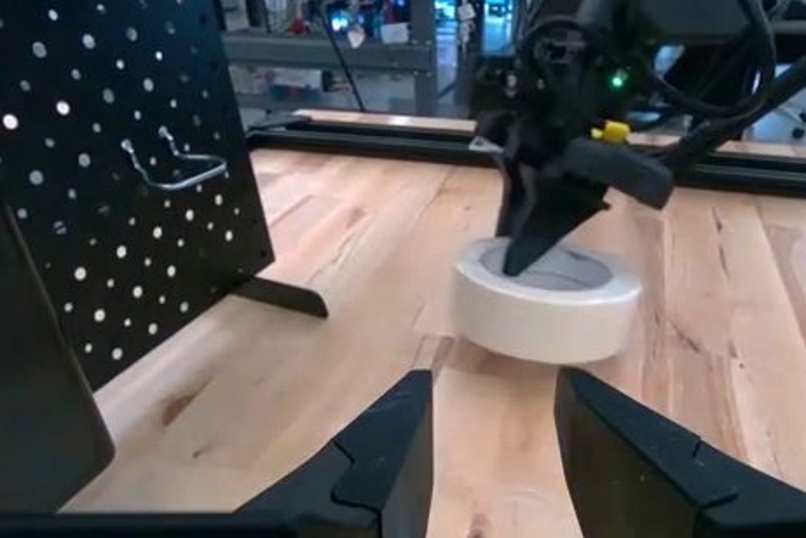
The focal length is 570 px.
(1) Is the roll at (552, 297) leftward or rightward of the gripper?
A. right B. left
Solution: A.
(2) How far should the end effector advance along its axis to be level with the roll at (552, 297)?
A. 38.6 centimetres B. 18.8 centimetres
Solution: B.
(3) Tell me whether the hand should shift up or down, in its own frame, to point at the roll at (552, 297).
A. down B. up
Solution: A.
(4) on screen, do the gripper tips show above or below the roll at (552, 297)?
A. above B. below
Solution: B.
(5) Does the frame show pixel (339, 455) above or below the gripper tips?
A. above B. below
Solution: B.
